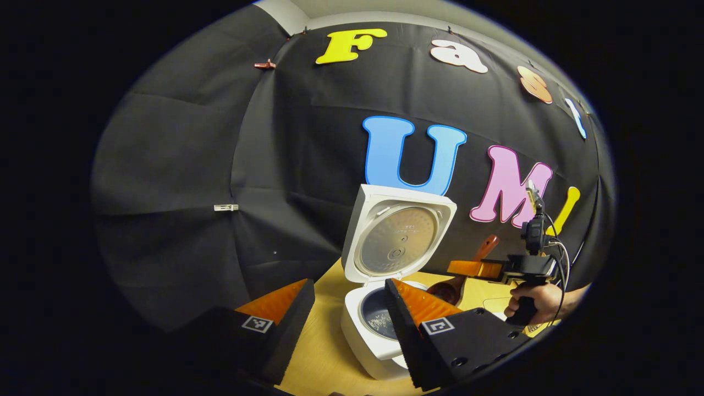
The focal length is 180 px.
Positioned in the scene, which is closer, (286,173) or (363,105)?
(363,105)

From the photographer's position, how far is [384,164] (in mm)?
544

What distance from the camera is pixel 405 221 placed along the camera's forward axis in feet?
1.068

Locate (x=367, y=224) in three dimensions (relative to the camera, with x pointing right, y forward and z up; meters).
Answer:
(0.026, 0.290, -0.039)

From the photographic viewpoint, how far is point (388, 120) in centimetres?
49.4

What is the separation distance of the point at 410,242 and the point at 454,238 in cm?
31.9

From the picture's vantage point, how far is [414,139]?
0.494 meters

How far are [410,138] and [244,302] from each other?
3.247ft

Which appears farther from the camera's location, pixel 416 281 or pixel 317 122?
pixel 416 281

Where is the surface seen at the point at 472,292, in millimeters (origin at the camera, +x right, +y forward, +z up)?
(516, 526, -428)

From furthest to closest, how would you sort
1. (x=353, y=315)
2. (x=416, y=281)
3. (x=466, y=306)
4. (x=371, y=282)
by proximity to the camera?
1. (x=416, y=281)
2. (x=466, y=306)
3. (x=371, y=282)
4. (x=353, y=315)

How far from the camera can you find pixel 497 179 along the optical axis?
0.436 metres

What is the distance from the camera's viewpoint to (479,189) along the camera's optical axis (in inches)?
18.72

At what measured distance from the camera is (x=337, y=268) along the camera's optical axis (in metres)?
0.654

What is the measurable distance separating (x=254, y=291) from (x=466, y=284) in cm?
95.7

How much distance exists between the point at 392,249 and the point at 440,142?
39.6cm

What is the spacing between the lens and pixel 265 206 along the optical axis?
0.653 metres

